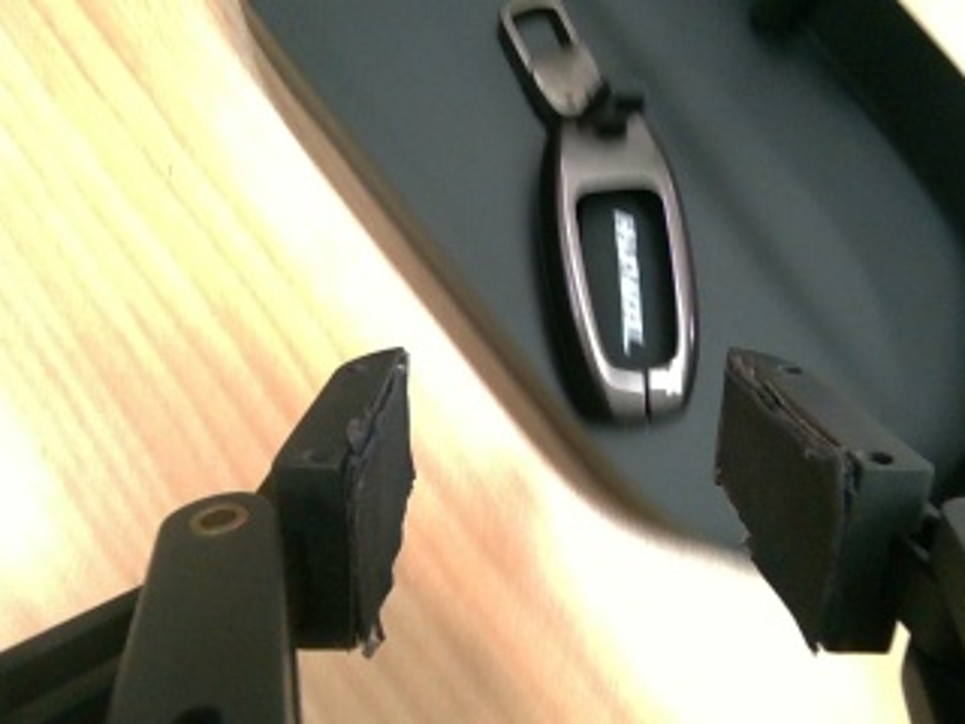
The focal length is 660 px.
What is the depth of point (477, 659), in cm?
17.1
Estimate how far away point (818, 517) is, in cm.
7.4
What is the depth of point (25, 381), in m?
0.172
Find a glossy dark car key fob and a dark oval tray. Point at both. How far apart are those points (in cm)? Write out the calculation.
Glossy dark car key fob: at (619, 254), depth ≈ 18.9 cm
Dark oval tray: at (885, 251), depth ≈ 20.5 cm
Offset in the image plane ≈ 8.7 cm
Depth offset = 20.5 − 18.9 = 1.6 cm
Total distance = √(offset in the image plane² + depth offset²) = √(8.7² + 1.6²) = 8.8 cm
